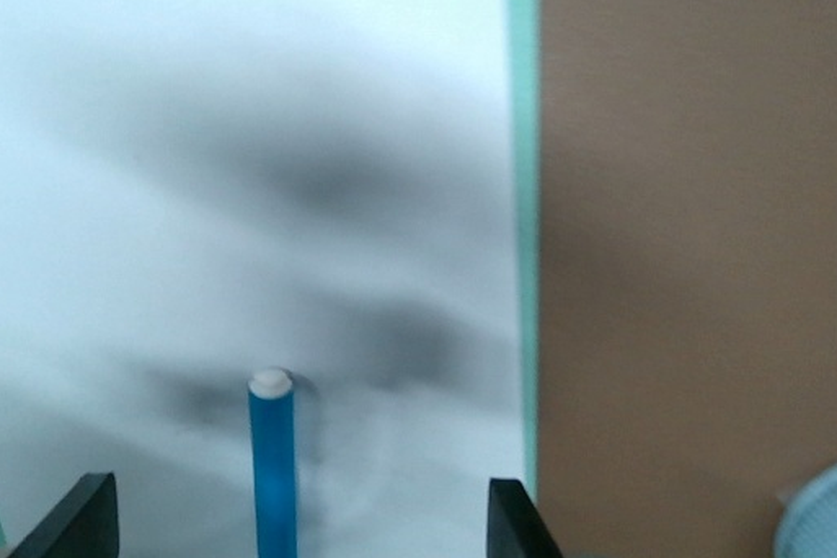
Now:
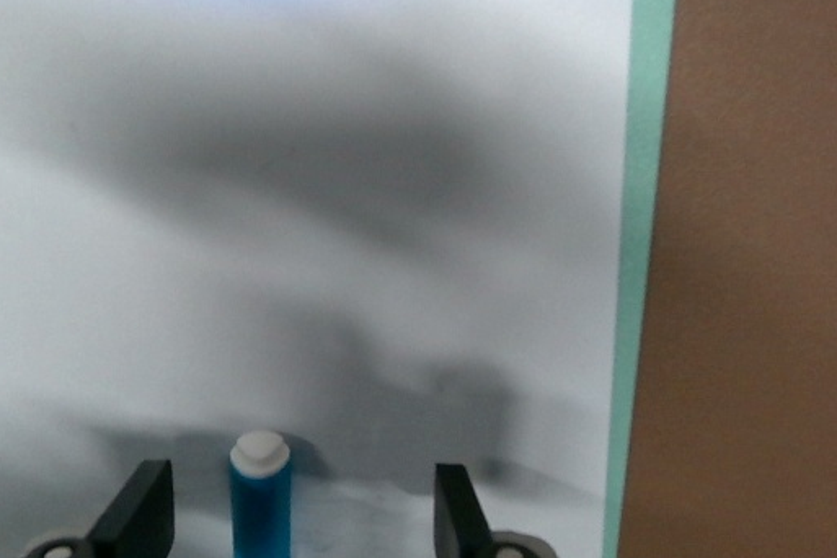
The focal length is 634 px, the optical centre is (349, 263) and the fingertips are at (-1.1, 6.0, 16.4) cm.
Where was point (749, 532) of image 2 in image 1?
[633, 432]
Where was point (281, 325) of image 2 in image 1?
[278, 282]
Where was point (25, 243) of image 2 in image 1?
[95, 234]
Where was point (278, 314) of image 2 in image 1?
[275, 272]
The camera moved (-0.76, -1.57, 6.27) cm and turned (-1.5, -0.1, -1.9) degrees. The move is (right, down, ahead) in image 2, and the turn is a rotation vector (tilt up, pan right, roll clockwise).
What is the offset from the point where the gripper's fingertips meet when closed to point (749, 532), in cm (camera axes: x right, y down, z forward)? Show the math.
Same point in image 1: (633, 432)
Lens distortion: small
With the camera's turn undone = (633, 432) rotated by (1.5, 0.1, 1.9) degrees = (627, 424)
Shift in x = 627 - 749 = -122 px
Pixels from centre = 627 - 349 = 278 px
Depth = (focal length * move right - pixels from centre * move ahead) / shift = (634 * (-0.76) - 278 * 6.27) / (-122) = (-481.84 - 1743.06) / (-122) = -2224.9 / (-122) = 18.2 cm
Right of the camera = (x - centre x) * depth / focal length = (749 - 349) * 18.2 / 634 = 11.5 cm
Down from the camera = (y - centre y) * depth / focal length = (532 - 263) * 18.2 / 634 = 7.7 cm
Offset = (right, down, depth) - fingertips = (11.5, 7.7, 18.2) - (-1.1, 6.0, 16.4) = (12.6, 1.7, 1.8) cm
Is that point where the fingertips would close? no
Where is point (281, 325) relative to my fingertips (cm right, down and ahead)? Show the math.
Same point in image 1: (278, 282)
Lens distortion: small
With the camera's turn undone = (278, 282) rotated by (1.5, 0.1, 1.9) degrees = (279, 263)
Shift in y = 263 - 325 = -62 px
Pixels from centre = 263 - 263 = 0 px
Depth = (focal length * move down - pixels from centre * move ahead) / shift = (634 * (-1.57) - 0 * 6.27) / (-62) = (-995.38 - 0) / (-62) = -995.38 / (-62) = 16.1 cm
Right of the camera = (x - centre x) * depth / focal length = (281 - 349) * 16.1 / 634 = -1.7 cm
Down from the camera = (y - centre y) * depth / focal length = (325 - 263) * 16.1 / 634 = 1.6 cm
Offset = (right, down, depth) - fingertips = (-1.7, 1.6, 16.1) - (-1.1, 6.0, 16.4) = (-0.6, -4.4, -0.3) cm
Is that point where the fingertips would close? no
